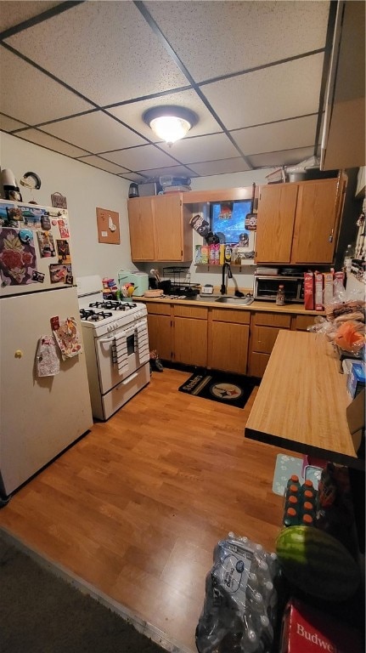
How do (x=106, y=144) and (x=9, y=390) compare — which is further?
(x=106, y=144)

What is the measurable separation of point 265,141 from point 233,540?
2.77 meters

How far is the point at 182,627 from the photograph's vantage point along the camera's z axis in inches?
41.8

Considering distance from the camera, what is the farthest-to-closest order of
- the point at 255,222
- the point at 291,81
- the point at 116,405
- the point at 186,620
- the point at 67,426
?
1. the point at 255,222
2. the point at 116,405
3. the point at 67,426
4. the point at 291,81
5. the point at 186,620

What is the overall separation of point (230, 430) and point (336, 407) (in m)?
1.41

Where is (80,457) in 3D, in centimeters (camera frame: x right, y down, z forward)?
(-77, 98, 194)

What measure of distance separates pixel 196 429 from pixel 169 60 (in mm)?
2382

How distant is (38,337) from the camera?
1670 mm

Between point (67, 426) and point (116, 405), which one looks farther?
point (116, 405)

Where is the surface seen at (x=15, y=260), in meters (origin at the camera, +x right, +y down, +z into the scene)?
(-0.97, -0.38, 1.49)

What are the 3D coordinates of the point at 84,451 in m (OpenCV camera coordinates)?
(-0.76, 0.97, 2.00)

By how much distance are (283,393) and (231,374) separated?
2.14 m

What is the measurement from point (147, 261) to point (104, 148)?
147 cm

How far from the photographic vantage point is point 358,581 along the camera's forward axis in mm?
822

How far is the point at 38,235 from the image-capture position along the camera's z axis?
1.62m

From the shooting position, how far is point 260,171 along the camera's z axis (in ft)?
9.82

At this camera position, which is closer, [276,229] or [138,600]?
[138,600]

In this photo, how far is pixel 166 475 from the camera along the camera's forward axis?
177cm

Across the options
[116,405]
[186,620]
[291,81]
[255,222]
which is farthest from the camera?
[255,222]

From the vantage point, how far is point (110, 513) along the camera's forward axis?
152 cm

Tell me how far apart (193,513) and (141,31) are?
2.38 metres

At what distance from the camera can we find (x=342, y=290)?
2365 millimetres

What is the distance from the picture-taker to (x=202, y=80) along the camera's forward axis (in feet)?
4.55
